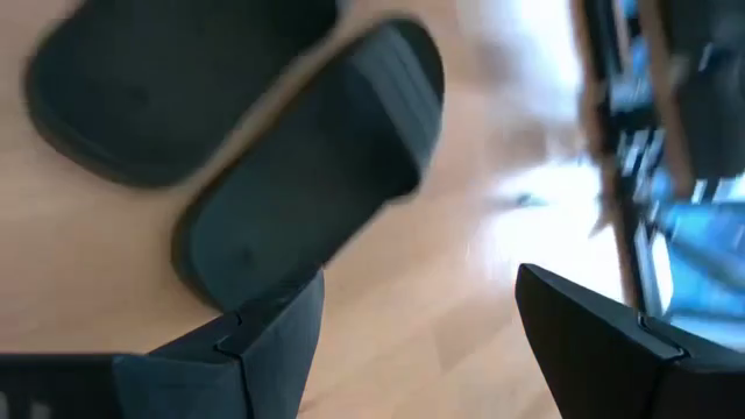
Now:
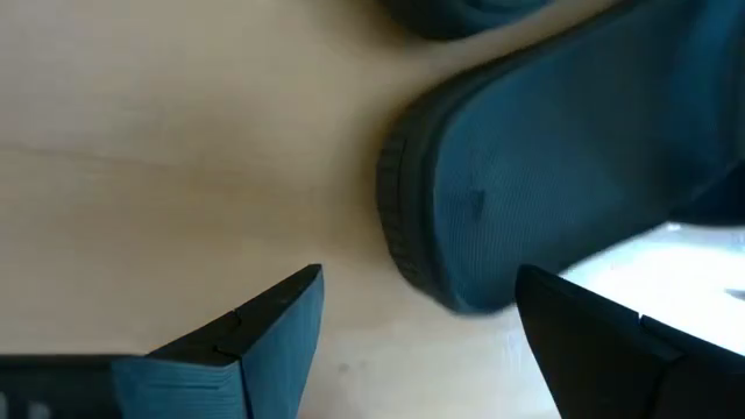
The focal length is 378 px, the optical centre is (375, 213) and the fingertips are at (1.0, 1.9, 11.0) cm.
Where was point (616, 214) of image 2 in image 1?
[348, 211]
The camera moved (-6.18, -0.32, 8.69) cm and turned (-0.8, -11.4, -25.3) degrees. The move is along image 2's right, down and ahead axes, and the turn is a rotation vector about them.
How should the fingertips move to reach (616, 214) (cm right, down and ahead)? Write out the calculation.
Match in image 1: (348, 211)
Lens distortion: small
Corrected for the turn = (348, 211) rotated by (0.8, 11.4, 25.3) degrees = (426, 211)
Disparity in x = 426 - 616 = -190 px
Pixels from centre = 426 - 375 = 51 px
Depth = (focal length * move right - pixels from centre * move ahead) / disparity = (378 * (-6.18) - 51 * 8.69) / (-190) = (-2336.04 - 443.19) / (-190) = -2779.23 / (-190) = 14.6 cm
Right of the camera = (x - centre x) * depth / focal length = (616 - 375) * 14.6 / 378 = 9.3 cm
Down from the camera = (y - centre y) * depth / focal length = (214 - 213) * 14.6 / 378 = 0.0 cm
Offset = (right, down, depth) - fingertips = (9.3, 0.0, 14.6) - (1.0, 1.9, 11.0) = (8.3, -1.9, 3.6) cm
Is that point where the fingertips would close? no
